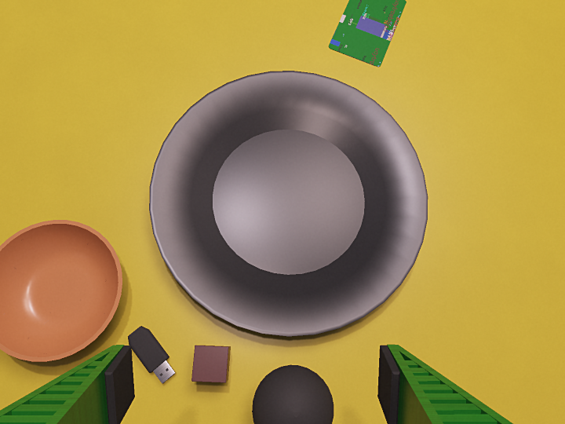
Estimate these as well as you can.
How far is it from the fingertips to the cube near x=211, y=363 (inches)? Roughly 7.9in.
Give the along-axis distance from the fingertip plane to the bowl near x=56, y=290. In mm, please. Around 208mm forward.
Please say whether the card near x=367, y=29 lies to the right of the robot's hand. yep
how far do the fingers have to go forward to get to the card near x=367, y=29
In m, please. Around 0.339m to go.
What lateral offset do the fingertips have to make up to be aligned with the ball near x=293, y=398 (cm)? I'd say 1.5cm right.
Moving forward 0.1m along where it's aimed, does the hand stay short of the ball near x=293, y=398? yep
